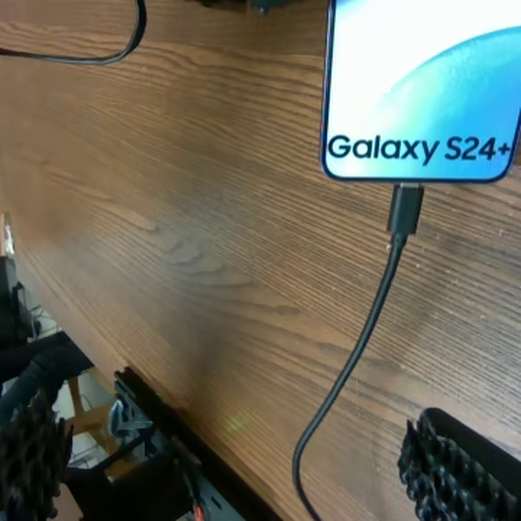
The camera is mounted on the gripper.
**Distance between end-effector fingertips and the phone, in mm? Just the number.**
149

